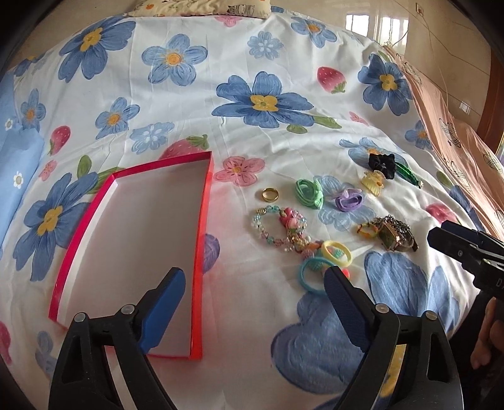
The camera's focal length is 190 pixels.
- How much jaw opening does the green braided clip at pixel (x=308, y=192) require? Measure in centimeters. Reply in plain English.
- The green braided clip at pixel (x=308, y=192) measures 3.8 cm across.
